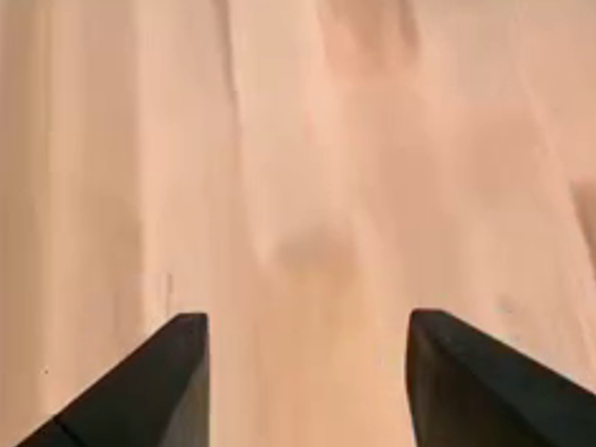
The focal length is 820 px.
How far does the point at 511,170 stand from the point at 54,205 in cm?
20.2

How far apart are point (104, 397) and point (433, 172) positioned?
11.12 inches

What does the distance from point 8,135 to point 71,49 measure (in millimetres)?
55

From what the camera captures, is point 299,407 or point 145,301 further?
point 145,301

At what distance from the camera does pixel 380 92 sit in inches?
14.58

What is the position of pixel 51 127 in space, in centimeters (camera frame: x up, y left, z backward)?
(4.7, 12.0, -39.1)

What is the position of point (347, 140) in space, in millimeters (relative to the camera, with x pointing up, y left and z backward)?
(37, -21, -362)

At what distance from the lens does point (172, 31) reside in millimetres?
405

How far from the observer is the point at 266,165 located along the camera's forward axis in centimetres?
36.3

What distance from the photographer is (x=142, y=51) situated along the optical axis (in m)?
0.403

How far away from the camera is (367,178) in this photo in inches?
13.87

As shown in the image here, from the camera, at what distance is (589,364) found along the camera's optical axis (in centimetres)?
30.5

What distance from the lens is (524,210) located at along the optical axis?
33.5cm

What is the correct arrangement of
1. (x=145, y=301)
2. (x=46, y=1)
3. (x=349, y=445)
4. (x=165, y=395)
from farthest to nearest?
1. (x=46, y=1)
2. (x=145, y=301)
3. (x=349, y=445)
4. (x=165, y=395)

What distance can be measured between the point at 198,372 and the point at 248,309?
246 millimetres

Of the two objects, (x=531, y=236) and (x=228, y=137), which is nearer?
(x=531, y=236)

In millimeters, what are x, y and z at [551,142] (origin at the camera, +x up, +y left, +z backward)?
(34, -104, -346)

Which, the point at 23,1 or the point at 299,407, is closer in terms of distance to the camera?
the point at 299,407

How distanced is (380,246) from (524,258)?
0.184 ft

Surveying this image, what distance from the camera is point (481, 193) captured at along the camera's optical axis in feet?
1.119

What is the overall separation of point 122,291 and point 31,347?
0.148 ft

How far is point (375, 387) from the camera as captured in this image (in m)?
0.313

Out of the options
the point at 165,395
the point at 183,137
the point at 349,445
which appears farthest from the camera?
the point at 183,137
